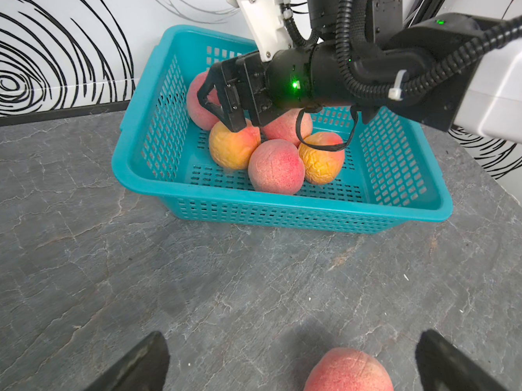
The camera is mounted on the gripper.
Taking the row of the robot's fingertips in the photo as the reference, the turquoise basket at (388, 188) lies above it.
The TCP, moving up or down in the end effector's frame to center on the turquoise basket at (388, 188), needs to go 3 inches down.
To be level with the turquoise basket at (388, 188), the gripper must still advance 11 inches.
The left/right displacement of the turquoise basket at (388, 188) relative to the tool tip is 6 inches right.
